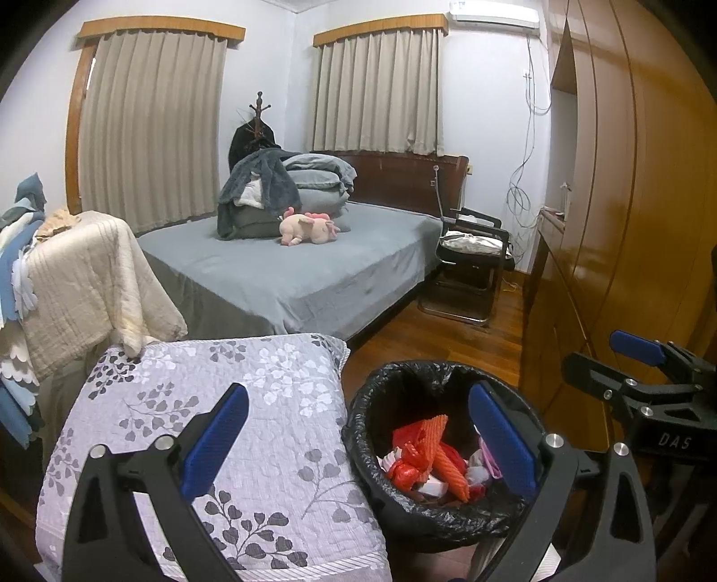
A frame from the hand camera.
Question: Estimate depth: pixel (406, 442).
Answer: It's about 0.45 m away.

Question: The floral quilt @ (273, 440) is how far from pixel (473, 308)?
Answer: Roughly 1.69 m.

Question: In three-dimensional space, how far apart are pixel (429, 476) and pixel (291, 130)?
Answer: approx 3.51 m

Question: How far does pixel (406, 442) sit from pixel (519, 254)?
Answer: Roughly 2.22 m in a straight line.

